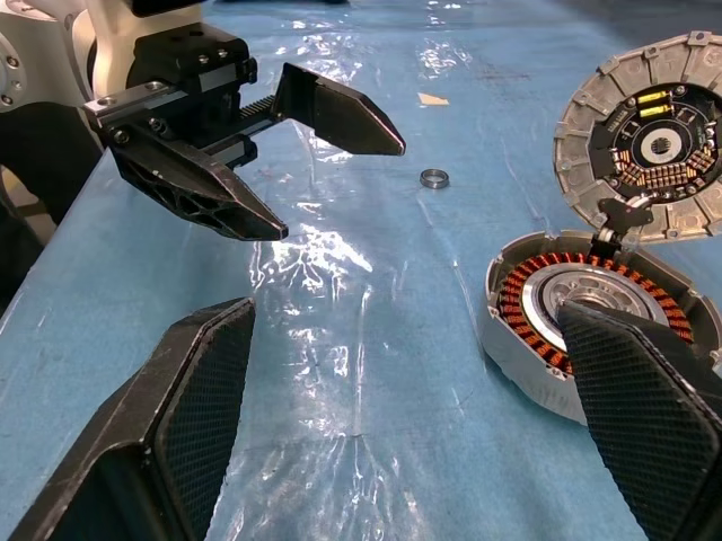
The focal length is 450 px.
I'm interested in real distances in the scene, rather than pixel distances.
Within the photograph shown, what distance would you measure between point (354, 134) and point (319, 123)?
2.1 centimetres

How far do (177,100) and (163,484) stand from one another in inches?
6.17

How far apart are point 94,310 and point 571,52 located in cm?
54.4

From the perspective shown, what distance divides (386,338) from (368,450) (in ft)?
0.180

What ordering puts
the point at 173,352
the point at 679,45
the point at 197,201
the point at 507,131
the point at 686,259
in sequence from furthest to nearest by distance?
the point at 507,131
the point at 686,259
the point at 679,45
the point at 197,201
the point at 173,352

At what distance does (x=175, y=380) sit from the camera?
0.224 feet

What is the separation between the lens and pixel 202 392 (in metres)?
0.073

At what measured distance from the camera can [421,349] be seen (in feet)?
0.673

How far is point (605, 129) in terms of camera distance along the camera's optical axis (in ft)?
0.679

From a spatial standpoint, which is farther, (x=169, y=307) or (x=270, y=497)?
(x=169, y=307)

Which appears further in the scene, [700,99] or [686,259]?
[686,259]

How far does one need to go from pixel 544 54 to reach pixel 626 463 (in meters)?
0.532

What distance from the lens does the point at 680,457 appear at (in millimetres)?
64

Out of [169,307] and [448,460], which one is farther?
[169,307]

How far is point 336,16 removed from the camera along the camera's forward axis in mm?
613

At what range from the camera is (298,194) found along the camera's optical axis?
0.299 meters

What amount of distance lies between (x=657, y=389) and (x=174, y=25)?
0.205m

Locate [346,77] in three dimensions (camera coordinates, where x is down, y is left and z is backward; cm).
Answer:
(-20.2, 0.9, -45.6)

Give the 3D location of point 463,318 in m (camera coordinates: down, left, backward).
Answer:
(0.022, -0.053, -0.218)

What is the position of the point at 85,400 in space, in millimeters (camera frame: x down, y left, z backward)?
(55, 115, -188)

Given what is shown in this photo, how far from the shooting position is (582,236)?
0.217 m

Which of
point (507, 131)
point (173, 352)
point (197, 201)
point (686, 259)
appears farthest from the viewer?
point (507, 131)

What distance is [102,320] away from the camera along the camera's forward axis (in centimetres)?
22.1
